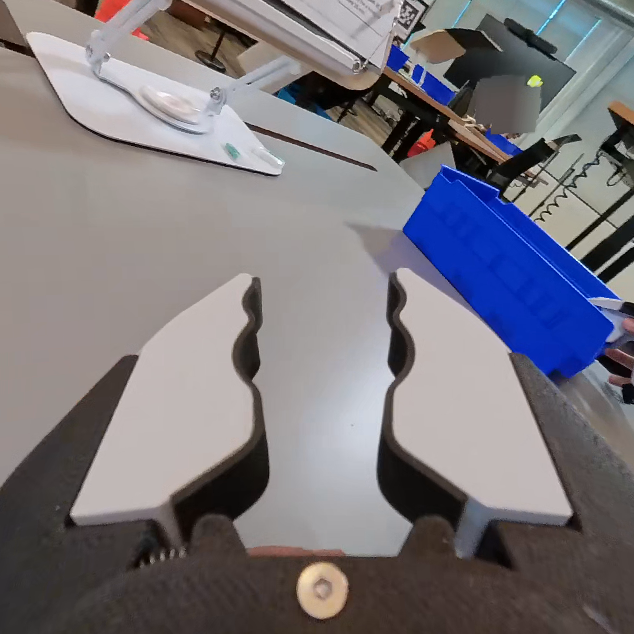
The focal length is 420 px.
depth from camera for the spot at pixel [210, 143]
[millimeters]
That's 433 millimeters.

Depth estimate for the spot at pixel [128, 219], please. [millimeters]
It's 284 millimeters away.

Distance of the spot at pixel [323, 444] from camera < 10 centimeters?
No

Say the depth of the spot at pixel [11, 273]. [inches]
Estimated at 8.2 inches.

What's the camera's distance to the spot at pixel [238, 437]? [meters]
The camera is 0.074 meters from the spot at pixel [238, 437].

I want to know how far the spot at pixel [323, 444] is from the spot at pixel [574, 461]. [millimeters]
Estimated: 183 millimeters.

